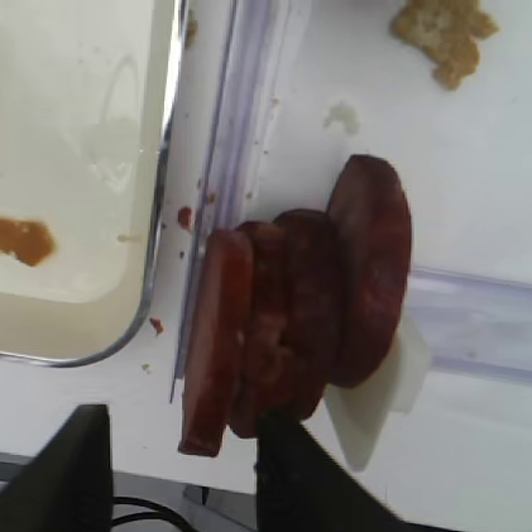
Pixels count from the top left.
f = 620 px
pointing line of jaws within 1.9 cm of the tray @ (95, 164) No.
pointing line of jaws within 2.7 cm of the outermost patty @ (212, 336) Yes.
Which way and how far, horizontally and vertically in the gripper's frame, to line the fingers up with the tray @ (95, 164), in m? It's 0.027 m to the left and 0.039 m up.
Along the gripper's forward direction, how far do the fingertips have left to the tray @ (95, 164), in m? 0.090 m or so.
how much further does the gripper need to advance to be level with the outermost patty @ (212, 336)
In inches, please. Around 1.0 in to go.
